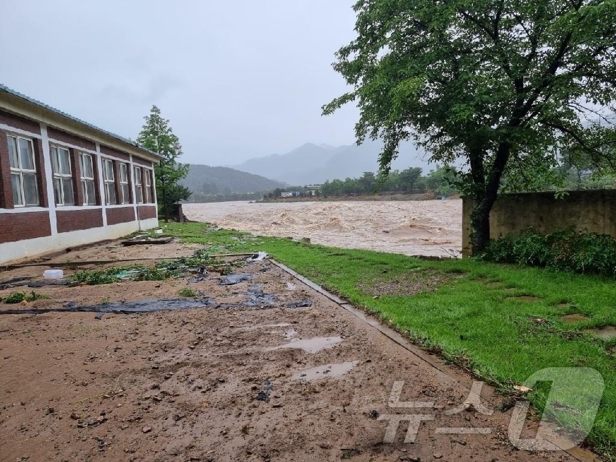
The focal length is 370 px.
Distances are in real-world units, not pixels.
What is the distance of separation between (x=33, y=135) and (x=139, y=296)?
27.3 ft

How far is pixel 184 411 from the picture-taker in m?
2.71

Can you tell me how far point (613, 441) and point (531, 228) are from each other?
692cm

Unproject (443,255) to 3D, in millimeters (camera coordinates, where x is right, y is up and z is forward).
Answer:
(4642, -858, 12875)

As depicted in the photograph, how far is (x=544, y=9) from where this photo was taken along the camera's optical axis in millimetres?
6734

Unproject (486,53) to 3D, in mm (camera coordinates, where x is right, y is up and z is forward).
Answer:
(3383, 3360, 7105)

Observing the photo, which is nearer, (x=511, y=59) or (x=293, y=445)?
(x=293, y=445)

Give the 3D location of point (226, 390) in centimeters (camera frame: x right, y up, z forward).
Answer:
(-65, -127, 298)

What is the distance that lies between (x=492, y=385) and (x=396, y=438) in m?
1.02

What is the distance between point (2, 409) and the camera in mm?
2783

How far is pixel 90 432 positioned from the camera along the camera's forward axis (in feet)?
8.11

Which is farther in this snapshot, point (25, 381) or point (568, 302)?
point (568, 302)

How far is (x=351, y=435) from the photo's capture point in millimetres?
2359

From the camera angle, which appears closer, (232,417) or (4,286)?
(232,417)

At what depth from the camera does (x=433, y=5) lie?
22.2ft

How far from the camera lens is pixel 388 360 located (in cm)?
341

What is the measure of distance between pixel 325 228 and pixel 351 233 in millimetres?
3279

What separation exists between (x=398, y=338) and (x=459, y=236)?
1814 cm

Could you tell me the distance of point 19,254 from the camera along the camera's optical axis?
1002 centimetres

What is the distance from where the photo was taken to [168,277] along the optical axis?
7.58 meters

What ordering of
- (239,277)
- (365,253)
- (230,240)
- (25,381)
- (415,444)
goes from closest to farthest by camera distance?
(415,444)
(25,381)
(239,277)
(365,253)
(230,240)

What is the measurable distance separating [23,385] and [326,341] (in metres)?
2.73

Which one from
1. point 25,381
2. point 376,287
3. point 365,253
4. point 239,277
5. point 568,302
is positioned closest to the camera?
point 25,381
